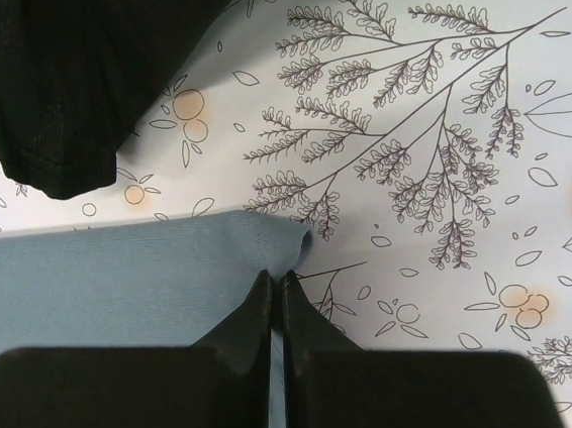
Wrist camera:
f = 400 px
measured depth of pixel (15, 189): 16.9 centimeters
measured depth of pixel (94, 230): 16.5 centimeters
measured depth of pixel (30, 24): 8.4 centimeters
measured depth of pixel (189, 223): 15.7 centimeters
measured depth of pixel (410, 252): 14.3 centimeters
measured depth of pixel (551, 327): 13.8 centimeters
